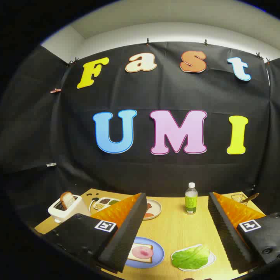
### Straight-line distance, the green label at (191,199) to the wooden table at (175,229)?
Best guess: 196 mm.

### How much distance separates the camera from the green label at (191,199)?
The depth is 505 mm.

### Along the viewing direction, how far away is the wooden table at (175,229)?
That's 429 mm.

### From the camera, how far is the small plate at (154,209)?
Its depth is about 626 mm.

### How far is it from pixel (257,107) over to the small plate at (154,209)?
Close to 1101 mm.

### Is it more than 900 mm from the camera to pixel (238,195)?
No

### how far apart pixel (95,139) and pixel (238,195)
~1077 mm

